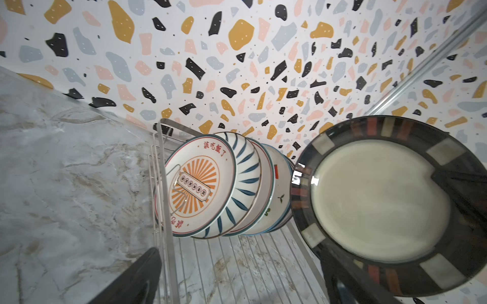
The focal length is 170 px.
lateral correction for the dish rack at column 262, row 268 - right
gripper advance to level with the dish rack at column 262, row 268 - 8 inches
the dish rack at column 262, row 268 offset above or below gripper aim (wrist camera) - 13 inches down
